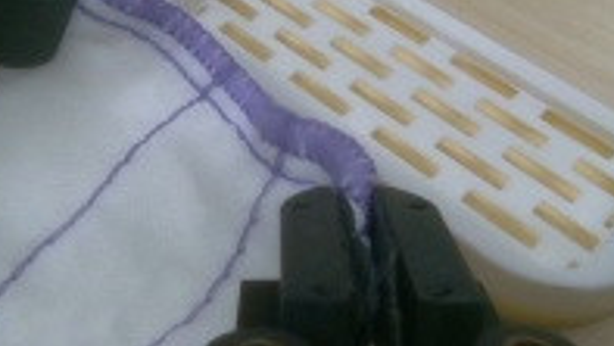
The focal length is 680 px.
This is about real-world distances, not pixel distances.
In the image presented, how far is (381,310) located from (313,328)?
1.4 centimetres

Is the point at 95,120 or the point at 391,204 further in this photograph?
the point at 95,120

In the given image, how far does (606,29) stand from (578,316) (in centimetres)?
10.7

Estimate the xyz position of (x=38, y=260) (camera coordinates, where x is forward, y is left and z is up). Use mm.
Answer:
(149, 60, -20)

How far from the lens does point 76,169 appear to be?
0.154m

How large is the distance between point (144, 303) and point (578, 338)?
0.352ft

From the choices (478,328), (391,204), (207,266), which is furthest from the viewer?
(207,266)

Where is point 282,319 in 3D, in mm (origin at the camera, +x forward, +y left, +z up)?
(74, 3, -16)

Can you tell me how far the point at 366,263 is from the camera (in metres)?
0.091

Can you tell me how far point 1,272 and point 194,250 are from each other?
1.95 inches

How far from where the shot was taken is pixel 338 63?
20.6 cm

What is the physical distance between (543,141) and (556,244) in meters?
0.032

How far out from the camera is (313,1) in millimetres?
221

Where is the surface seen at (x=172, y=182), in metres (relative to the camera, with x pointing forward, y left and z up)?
(0.143, 0.029, -0.002)

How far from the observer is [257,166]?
0.454 feet

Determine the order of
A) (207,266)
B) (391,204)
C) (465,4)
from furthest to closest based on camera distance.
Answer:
(465,4)
(207,266)
(391,204)

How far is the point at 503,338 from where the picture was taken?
0.230ft

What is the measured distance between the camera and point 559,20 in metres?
0.229

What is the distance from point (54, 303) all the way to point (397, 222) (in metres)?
0.090

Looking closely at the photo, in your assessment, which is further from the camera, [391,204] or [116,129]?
[116,129]

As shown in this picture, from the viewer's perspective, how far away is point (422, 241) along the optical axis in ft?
0.281

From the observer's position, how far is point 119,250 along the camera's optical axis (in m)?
0.143

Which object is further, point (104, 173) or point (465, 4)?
point (465, 4)
